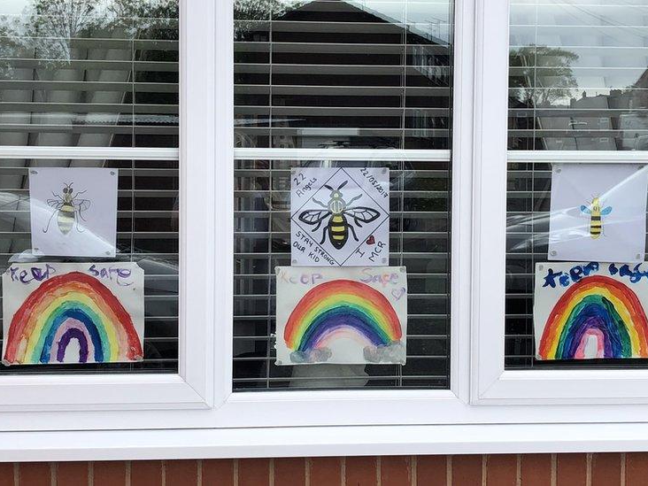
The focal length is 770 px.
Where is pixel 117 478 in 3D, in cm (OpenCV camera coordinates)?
(-64, 73, 240)

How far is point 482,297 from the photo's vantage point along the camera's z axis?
98.0 inches

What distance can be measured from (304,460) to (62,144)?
1260 millimetres

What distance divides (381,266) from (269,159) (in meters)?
0.51

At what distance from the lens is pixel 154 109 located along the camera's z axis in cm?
247

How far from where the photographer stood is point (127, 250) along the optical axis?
8.19 ft

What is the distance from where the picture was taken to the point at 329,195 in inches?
99.3

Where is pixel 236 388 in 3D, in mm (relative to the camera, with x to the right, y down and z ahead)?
(-283, 472, 2513)

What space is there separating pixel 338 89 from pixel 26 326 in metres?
1.26

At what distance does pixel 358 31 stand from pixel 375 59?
11 centimetres

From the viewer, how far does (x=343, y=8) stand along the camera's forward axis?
253cm

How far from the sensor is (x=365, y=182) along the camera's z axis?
8.30ft

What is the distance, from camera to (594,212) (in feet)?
8.38

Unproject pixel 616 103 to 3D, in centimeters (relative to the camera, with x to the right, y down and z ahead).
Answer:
(97, -46, 256)

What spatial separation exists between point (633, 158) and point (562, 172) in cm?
24

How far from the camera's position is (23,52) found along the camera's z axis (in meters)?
2.46

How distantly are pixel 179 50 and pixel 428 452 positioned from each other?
4.86ft

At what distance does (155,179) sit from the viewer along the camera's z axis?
8.11ft
